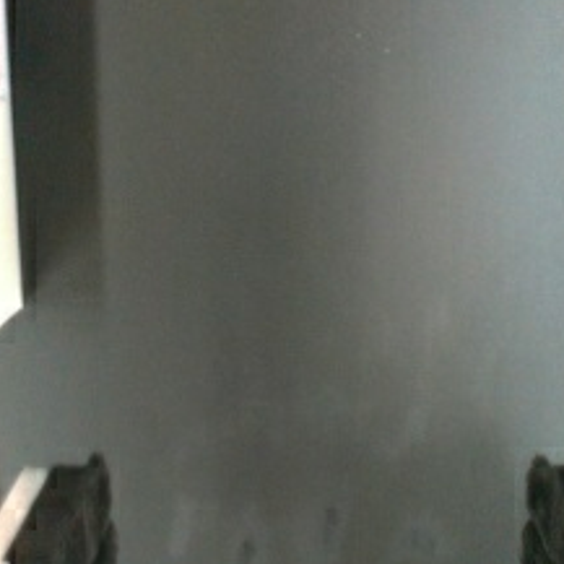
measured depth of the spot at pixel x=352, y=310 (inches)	7
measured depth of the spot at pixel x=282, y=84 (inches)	6
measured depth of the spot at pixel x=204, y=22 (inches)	6
